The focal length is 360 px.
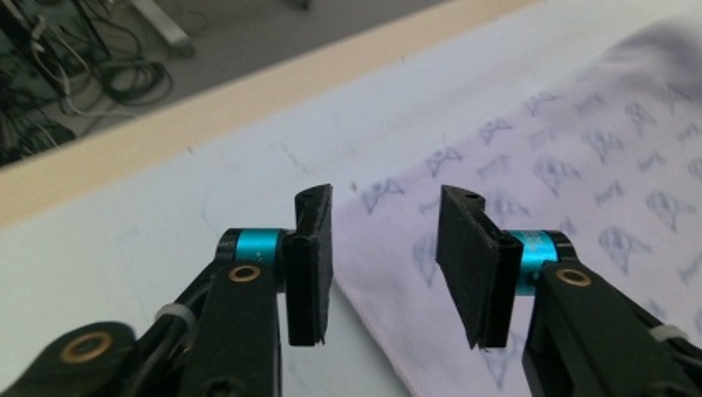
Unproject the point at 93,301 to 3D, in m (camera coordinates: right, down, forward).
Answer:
(-0.143, 0.057, 0.197)

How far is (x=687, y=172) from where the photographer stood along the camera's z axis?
26.6 cm

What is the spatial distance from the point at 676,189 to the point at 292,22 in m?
1.462

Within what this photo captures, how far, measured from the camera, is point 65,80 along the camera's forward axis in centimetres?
118.3

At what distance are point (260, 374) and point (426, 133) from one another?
251mm

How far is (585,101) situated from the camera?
30.6 centimetres

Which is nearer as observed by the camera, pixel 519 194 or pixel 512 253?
pixel 512 253

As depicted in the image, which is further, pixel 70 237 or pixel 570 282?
pixel 70 237

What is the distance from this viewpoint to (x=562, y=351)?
59mm

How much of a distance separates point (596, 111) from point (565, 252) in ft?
0.935

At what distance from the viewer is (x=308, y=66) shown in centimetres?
33.1

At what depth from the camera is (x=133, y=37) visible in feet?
4.463

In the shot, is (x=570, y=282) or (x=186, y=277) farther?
(x=186, y=277)

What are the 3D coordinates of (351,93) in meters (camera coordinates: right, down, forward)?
(0.000, -0.088, 0.299)

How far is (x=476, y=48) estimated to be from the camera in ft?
1.124

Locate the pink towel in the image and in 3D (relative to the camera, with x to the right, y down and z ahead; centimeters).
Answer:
(580, 191), at (16.1, -0.5, 25.2)

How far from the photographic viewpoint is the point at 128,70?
4.110 feet

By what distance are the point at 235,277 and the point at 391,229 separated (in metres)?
0.166
